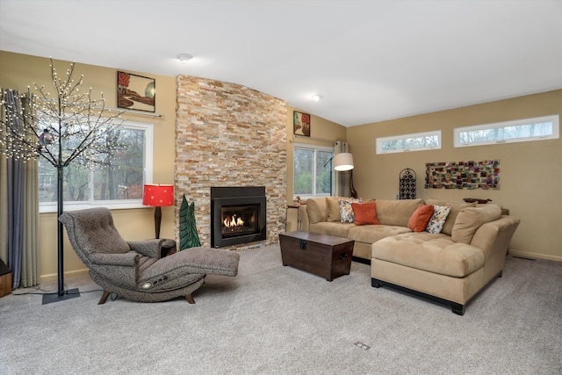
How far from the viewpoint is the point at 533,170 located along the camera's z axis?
4699mm

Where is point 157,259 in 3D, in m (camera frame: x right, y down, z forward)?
(-1.38, 0.80, 3.26)

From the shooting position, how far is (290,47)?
361cm

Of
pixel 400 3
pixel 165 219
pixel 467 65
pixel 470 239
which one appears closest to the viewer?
pixel 400 3

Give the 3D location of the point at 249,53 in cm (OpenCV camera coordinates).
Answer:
(-40, -174, 377)

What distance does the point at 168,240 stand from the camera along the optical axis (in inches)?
140

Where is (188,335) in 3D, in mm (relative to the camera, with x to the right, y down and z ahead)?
(-721, 1148, 2268)

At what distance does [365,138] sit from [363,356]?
575 centimetres

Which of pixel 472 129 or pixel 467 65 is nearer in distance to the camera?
pixel 467 65

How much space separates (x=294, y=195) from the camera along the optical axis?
6.42 m

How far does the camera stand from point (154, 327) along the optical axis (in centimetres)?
240

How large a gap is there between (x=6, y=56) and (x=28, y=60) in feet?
0.63

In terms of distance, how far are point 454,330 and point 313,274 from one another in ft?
5.67

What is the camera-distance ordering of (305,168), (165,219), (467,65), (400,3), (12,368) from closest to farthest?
(12,368) < (400,3) < (467,65) < (165,219) < (305,168)

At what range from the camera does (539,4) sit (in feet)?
8.79

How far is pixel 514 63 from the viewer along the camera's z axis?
375 cm

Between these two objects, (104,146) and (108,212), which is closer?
(108,212)

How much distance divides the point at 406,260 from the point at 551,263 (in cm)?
304

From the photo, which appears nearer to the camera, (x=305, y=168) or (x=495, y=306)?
(x=495, y=306)

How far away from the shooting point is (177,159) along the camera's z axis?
457 cm

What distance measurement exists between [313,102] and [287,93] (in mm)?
620

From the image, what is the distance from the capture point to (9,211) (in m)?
3.25

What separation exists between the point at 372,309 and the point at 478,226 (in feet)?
5.11
